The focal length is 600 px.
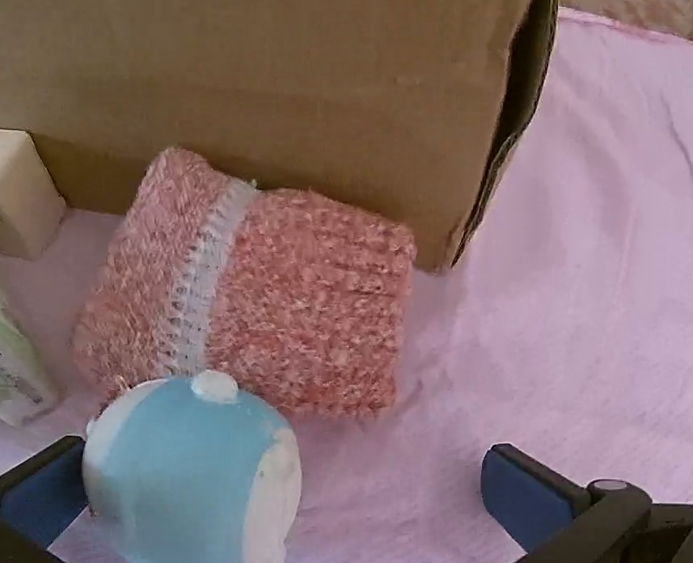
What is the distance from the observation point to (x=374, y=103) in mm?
139

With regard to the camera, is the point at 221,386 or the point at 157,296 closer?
the point at 221,386

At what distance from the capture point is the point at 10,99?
0.152m

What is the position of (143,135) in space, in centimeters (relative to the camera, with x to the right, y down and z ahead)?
(-5.6, -4.2, 16.0)

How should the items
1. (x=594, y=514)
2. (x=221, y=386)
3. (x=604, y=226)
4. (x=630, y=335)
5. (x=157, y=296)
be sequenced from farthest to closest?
(x=604, y=226) > (x=630, y=335) > (x=157, y=296) > (x=221, y=386) > (x=594, y=514)

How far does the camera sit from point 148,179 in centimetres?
15.3

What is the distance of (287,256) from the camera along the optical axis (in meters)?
0.145

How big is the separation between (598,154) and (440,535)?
170 millimetres

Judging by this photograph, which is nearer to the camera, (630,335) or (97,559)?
(97,559)

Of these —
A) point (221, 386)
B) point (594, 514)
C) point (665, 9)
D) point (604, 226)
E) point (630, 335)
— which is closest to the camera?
point (594, 514)

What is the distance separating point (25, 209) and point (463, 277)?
0.465 feet

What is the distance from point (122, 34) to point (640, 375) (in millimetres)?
176

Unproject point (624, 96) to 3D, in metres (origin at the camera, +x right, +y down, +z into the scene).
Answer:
(0.137, -0.091, 0.263)

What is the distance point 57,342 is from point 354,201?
0.321 feet

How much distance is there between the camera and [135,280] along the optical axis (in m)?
0.141

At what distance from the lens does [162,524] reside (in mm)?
103

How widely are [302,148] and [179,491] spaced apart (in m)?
0.092

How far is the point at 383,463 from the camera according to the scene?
0.151 m

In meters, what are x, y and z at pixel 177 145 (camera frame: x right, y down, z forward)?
(-0.047, -0.038, 0.161)

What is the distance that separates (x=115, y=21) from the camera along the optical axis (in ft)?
0.416

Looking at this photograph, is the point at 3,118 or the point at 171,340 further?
the point at 3,118

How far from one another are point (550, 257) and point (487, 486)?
3.61 inches

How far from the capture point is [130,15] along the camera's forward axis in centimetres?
12.5
